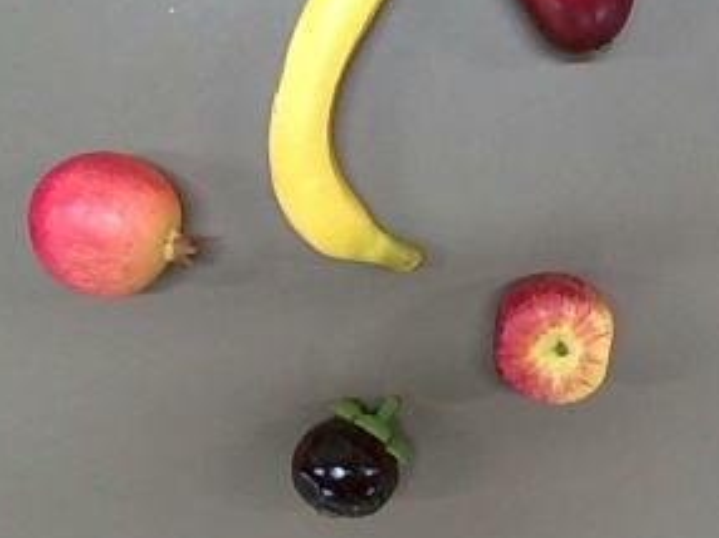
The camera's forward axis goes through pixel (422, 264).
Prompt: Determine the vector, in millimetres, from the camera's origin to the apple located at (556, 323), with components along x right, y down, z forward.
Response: (70, 30, 511)

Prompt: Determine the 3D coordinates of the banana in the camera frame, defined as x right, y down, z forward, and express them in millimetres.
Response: (-56, -33, 522)

